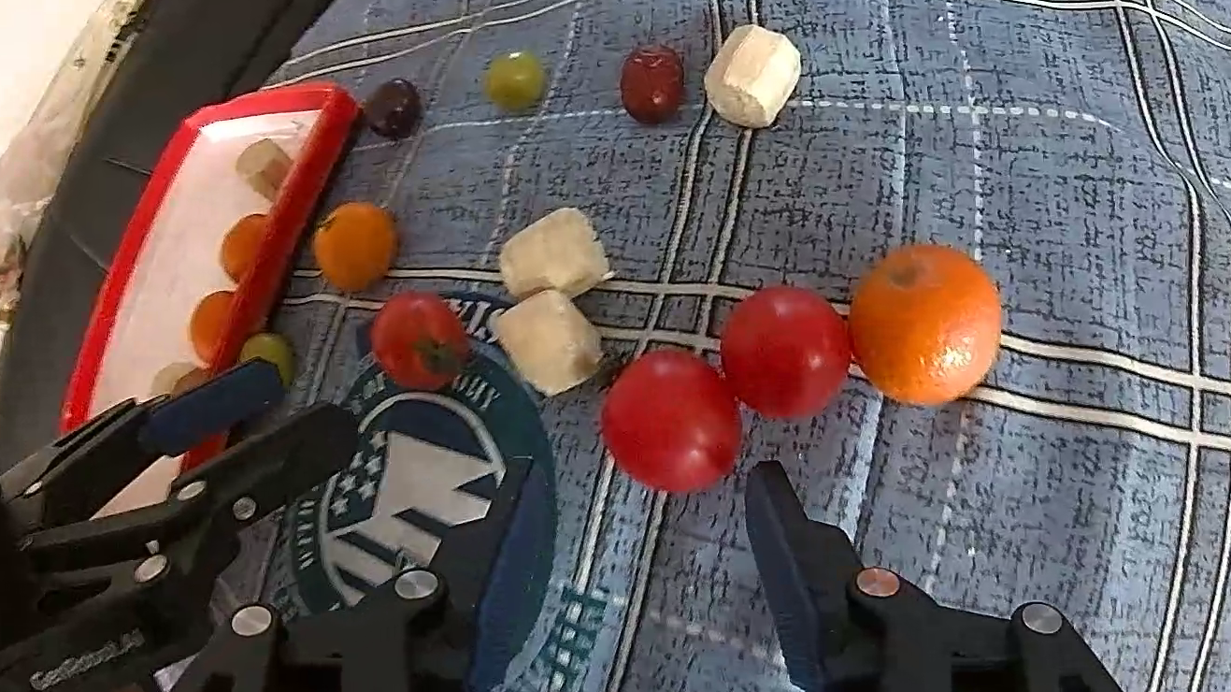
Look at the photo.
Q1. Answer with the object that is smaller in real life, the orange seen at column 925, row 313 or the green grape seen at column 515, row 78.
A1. the green grape

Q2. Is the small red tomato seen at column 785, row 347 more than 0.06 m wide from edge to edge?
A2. no

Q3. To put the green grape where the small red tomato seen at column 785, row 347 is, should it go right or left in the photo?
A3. right

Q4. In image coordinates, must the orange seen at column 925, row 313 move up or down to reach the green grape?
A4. up

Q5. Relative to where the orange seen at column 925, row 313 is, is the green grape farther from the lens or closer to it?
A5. farther

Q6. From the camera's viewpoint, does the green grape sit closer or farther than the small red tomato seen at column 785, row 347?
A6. farther

